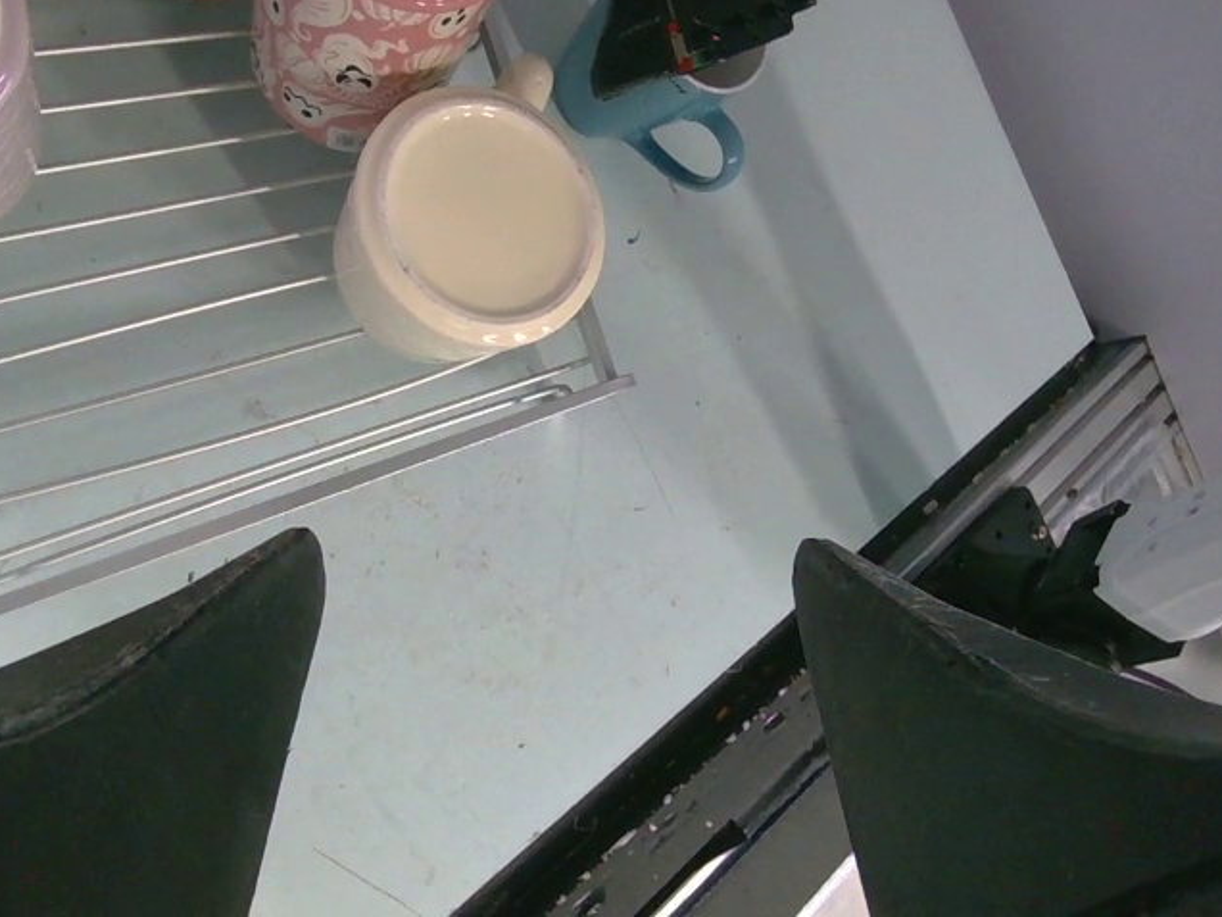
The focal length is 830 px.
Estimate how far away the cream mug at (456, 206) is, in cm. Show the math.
Real size ≈ 9.8 cm
Edge pixels: (417, 97), (507, 346)
Apparent size = √((507 - 417)² + (346 - 97)²) = 265 px
Depth = focal length · real size / apparent size = 830 · 9.8 / 265 = 30.7 cm
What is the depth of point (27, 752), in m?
0.068
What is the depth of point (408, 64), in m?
0.314
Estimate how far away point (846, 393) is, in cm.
56.1
